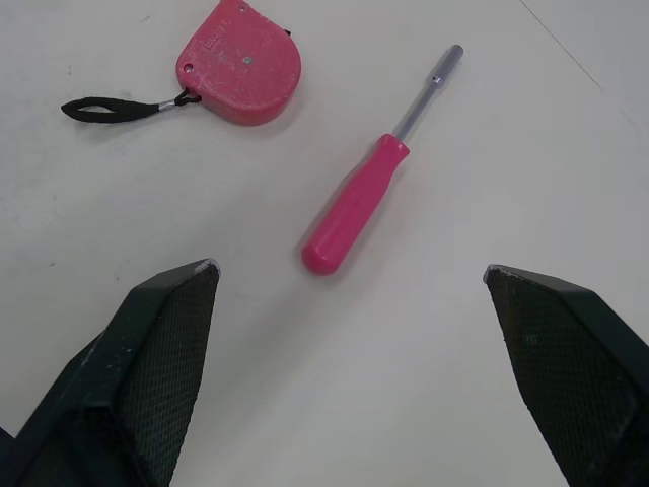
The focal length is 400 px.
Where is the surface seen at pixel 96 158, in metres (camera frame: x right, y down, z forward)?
(-0.111, -0.042, 0.189)

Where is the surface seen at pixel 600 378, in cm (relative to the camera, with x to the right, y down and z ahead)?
(4.4, 2.1, 6.2)

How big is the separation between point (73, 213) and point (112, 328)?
0.148 m

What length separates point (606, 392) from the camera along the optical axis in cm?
6.1

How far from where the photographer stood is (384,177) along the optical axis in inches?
8.33

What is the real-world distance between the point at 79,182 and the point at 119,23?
8.7cm

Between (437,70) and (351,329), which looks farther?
(437,70)

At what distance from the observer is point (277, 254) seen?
0.207 m

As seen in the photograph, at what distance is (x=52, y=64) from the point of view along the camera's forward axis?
7.49 inches

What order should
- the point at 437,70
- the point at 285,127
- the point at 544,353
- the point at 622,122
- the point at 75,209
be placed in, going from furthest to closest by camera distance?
the point at 622,122
the point at 437,70
the point at 285,127
the point at 75,209
the point at 544,353

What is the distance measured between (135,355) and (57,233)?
15.5 centimetres

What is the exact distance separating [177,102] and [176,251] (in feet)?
0.247

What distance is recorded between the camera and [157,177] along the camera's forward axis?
7.72 inches

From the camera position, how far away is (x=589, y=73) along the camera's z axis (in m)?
0.289

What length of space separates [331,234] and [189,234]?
7.1cm

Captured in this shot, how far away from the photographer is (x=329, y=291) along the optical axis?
21.0 centimetres

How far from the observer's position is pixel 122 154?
0.633 ft

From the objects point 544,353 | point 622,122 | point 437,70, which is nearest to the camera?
point 544,353

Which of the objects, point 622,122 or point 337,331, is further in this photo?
point 622,122

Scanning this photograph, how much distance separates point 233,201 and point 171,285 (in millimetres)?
136

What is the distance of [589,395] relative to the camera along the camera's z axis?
64 millimetres

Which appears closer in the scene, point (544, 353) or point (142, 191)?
point (544, 353)

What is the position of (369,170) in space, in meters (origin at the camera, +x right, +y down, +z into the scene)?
(0.024, -0.040, 0.212)
